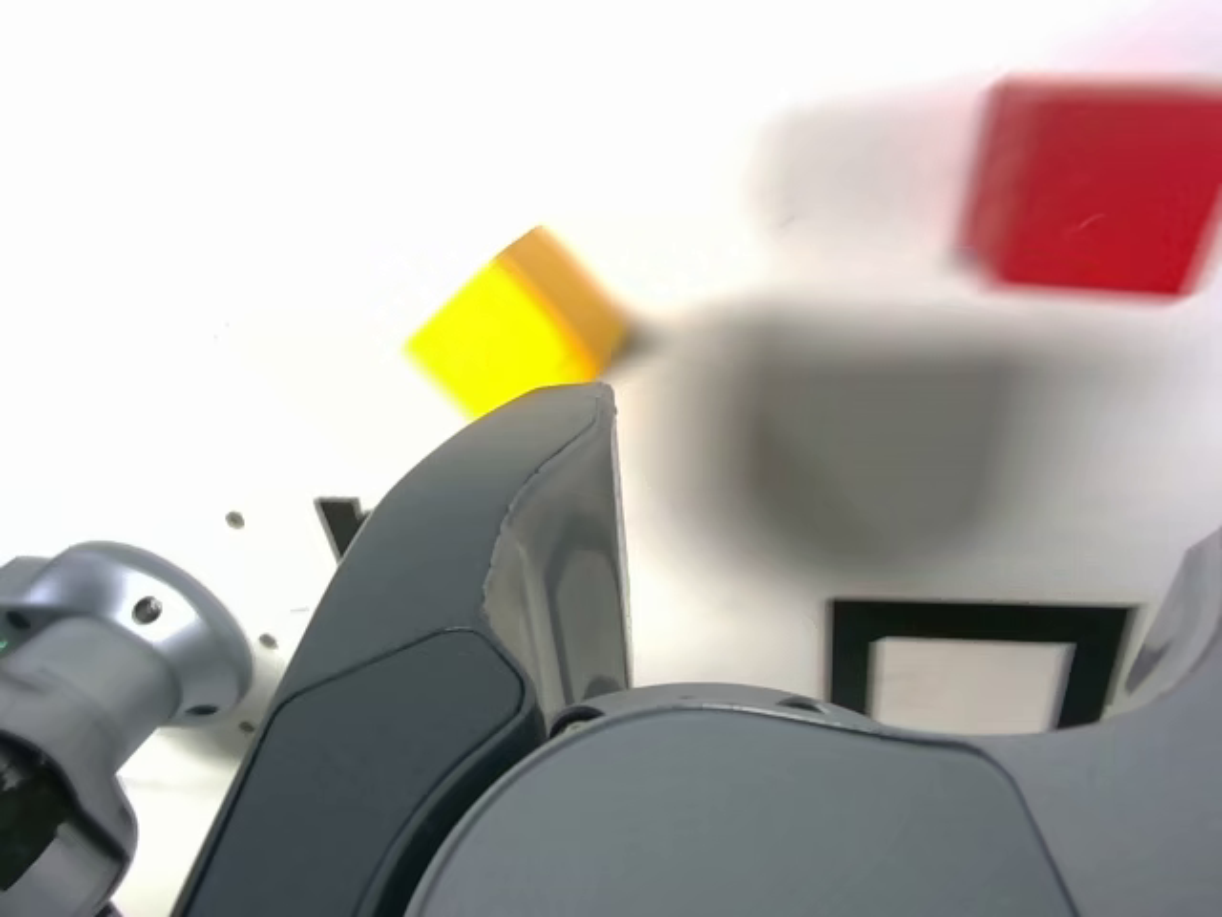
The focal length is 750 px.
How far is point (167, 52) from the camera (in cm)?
21.6
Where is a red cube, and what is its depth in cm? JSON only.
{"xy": [1095, 182], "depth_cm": 14.8}
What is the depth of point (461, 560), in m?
0.083
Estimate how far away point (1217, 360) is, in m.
0.198
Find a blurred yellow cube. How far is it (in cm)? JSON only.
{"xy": [512, 329], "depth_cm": 19.1}
